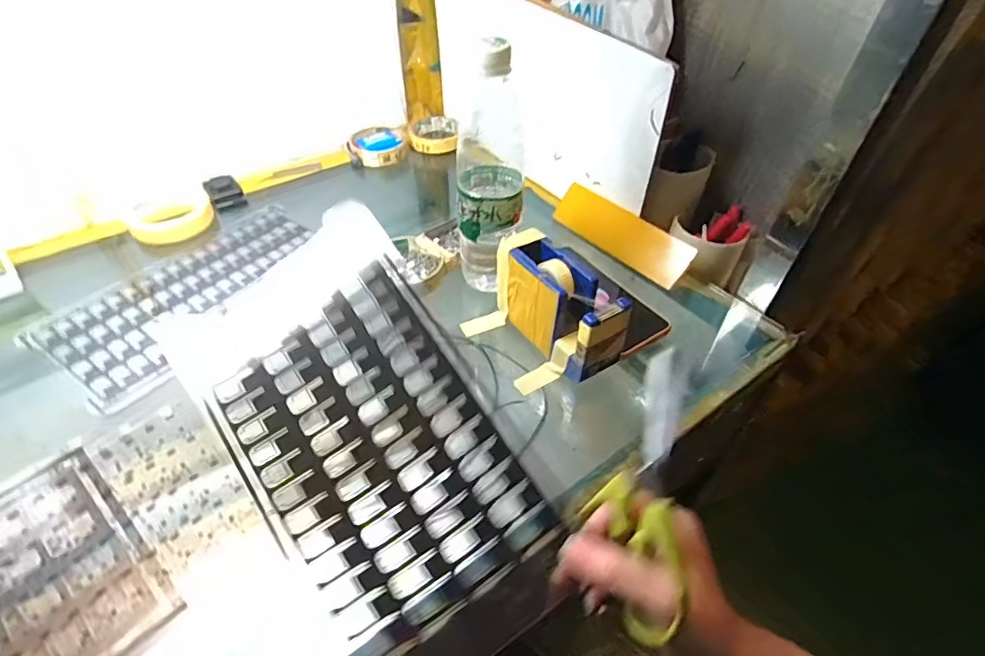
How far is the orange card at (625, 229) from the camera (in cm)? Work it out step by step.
Opposite edges: (562, 198), (685, 272)
True size ≈ 16.7 cm
Size in pixels = √((685 − 562)² + (272 − 198)²) = 144 px
Focal length ≈ 500 px
Distance from the camera = focal length × true size ÷ size in pixels = 500 × 16.7 ÷ 144 = 58.0 cm
